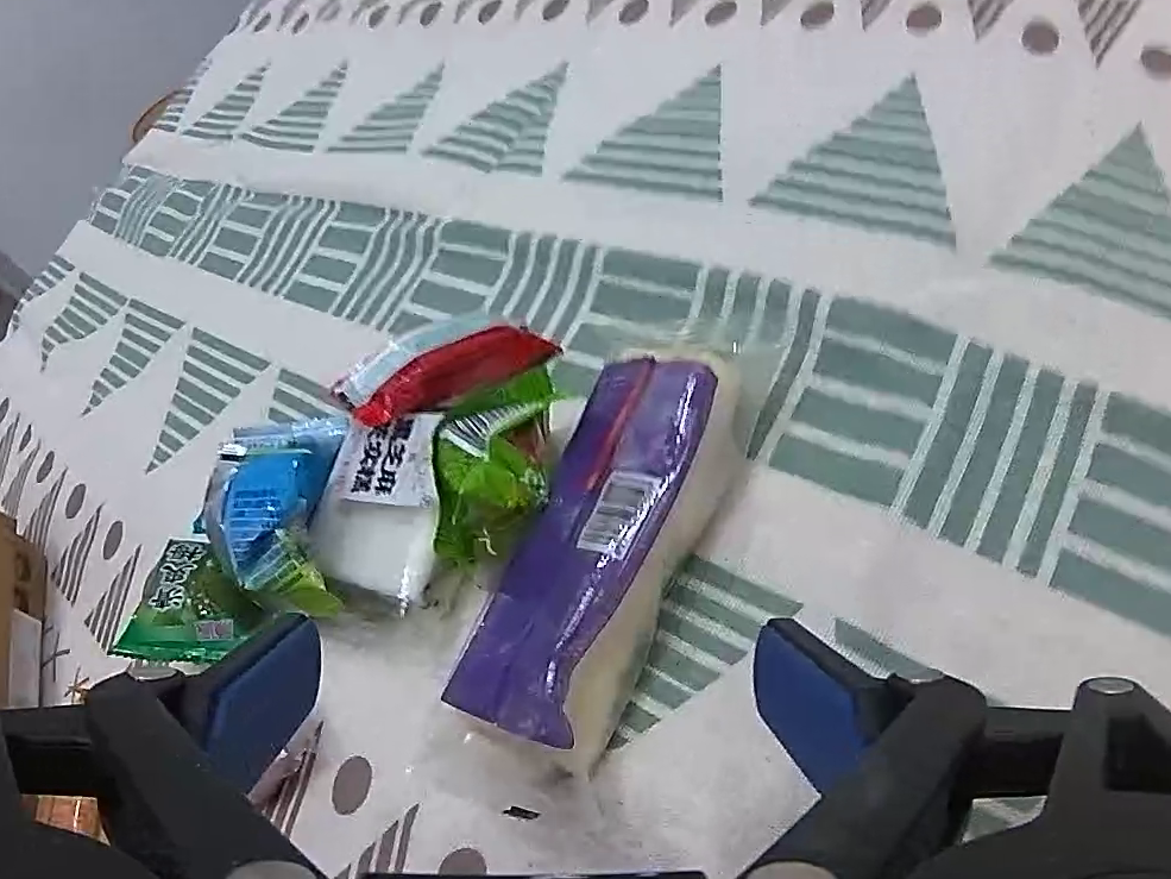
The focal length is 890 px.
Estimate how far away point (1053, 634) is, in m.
0.178
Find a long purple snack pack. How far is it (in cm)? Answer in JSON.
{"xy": [637, 438], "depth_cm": 22.3}
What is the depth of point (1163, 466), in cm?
18.2
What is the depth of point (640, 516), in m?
0.210
